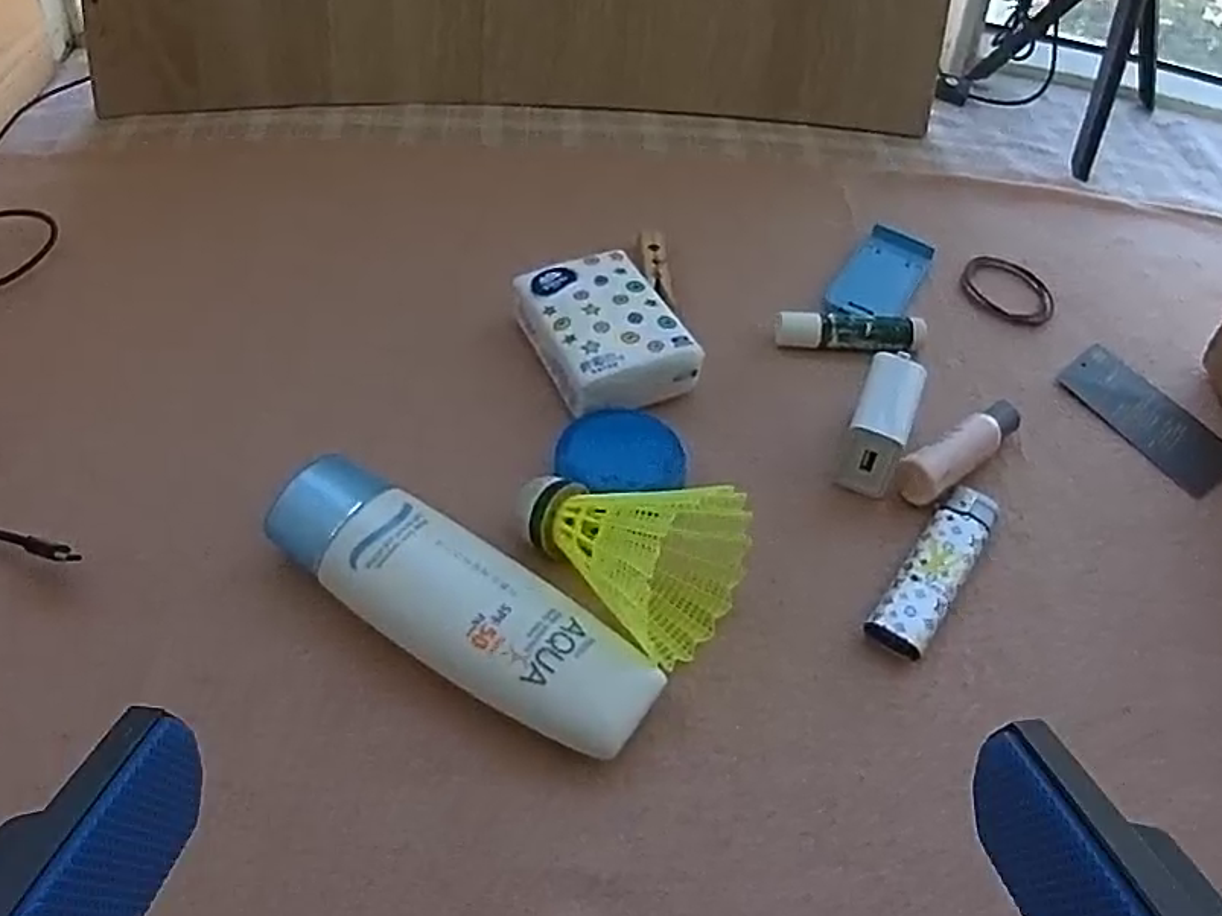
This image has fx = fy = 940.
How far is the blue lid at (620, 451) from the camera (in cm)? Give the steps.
True span: about 5.1 cm
Edge pixels: (553, 451), (687, 451)
Span in the image = 687 - 553 = 134 px
Distance from the camera = focal length * true span / span in the image = 940 * 5.1 / 134 = 35.8 cm
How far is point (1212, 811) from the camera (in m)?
0.270
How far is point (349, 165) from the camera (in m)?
0.511
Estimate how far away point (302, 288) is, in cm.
43.5
